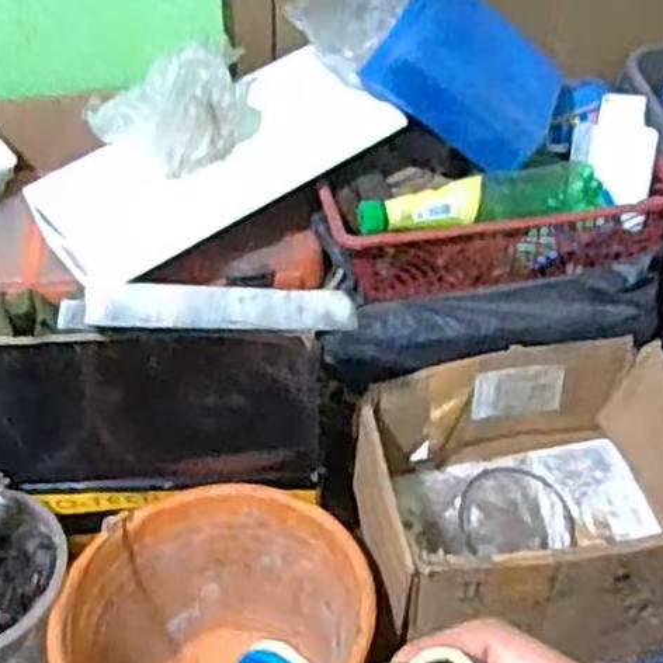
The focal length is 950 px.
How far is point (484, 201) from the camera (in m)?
0.866
